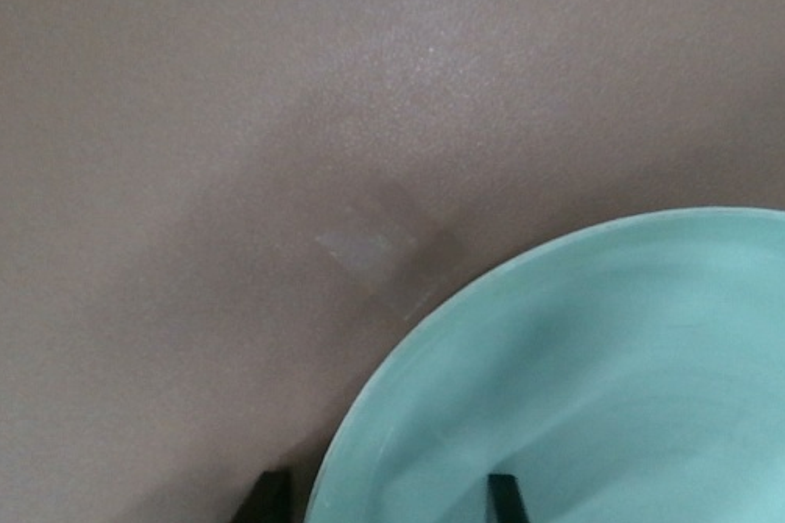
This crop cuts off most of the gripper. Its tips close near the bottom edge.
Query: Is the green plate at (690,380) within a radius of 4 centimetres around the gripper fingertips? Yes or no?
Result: No
